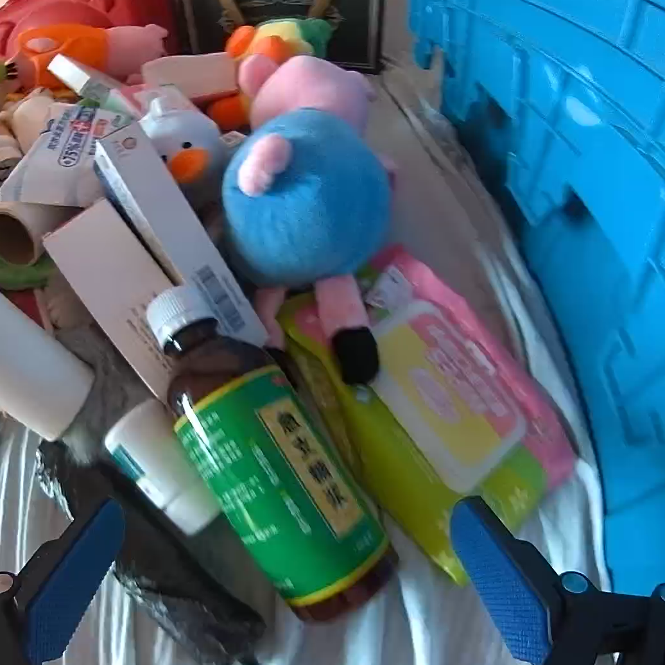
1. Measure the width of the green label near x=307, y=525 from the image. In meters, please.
0.046 m
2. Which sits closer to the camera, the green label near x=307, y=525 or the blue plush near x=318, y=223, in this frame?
The green label
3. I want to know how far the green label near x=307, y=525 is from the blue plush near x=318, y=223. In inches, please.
4.9 in
